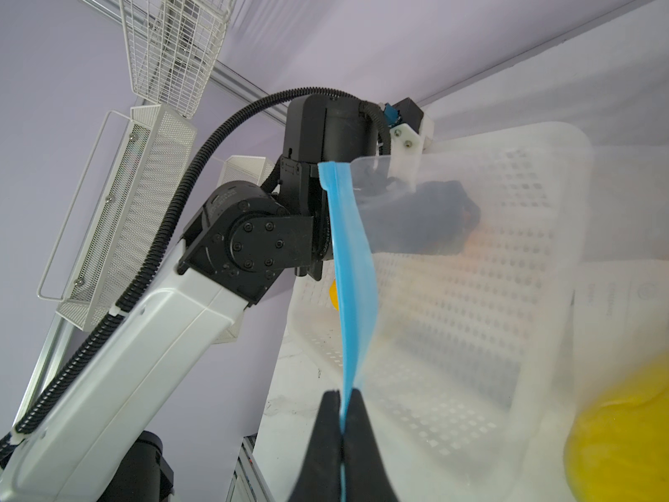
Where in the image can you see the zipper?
(352, 261)

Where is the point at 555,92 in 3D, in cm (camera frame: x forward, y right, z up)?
(30.9, 25.1, 16.8)

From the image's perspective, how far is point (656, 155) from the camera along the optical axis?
0.754ft

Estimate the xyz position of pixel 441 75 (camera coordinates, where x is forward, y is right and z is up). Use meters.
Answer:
(0.446, 0.174, 0.266)

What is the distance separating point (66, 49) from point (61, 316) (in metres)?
0.423

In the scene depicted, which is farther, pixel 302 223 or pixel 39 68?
pixel 39 68

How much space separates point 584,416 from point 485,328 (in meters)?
0.101

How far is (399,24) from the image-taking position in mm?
389

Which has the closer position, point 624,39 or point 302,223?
point 302,223

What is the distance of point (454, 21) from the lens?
0.359 metres

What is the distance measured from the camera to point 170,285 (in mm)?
186

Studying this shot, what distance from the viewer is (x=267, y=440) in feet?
1.996

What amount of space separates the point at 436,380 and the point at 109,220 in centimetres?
58.5

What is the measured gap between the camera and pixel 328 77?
53.5 centimetres

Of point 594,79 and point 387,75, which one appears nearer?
point 594,79

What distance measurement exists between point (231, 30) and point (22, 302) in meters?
0.558

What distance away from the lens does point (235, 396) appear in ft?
2.248

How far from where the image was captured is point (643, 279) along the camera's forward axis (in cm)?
21.2
